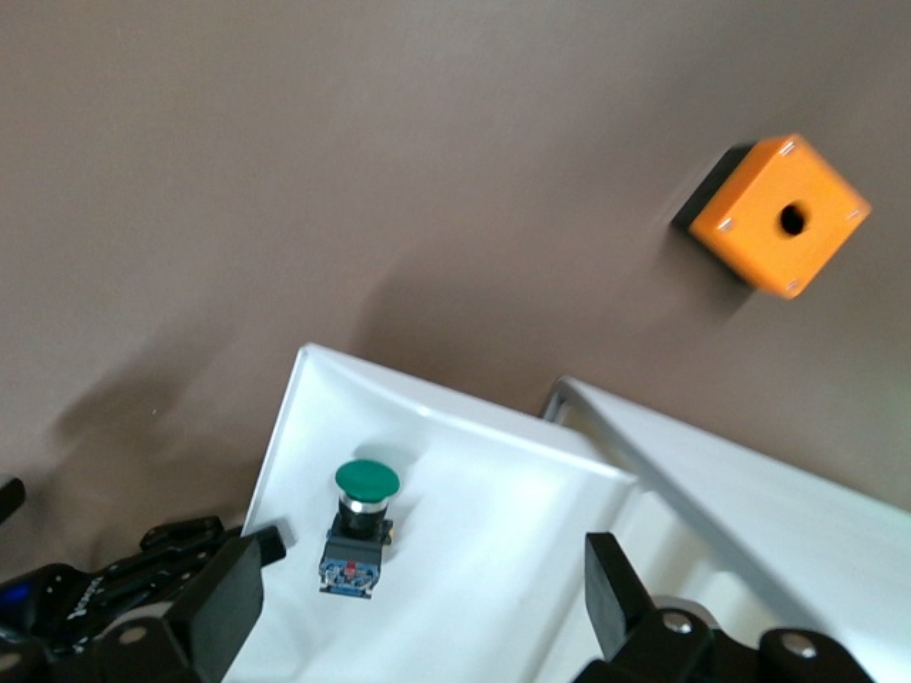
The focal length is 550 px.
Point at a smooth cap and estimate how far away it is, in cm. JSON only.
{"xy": [365, 478], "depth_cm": 30.9}
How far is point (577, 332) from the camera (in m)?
0.416
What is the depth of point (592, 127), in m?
0.379
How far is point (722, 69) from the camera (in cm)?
37.8
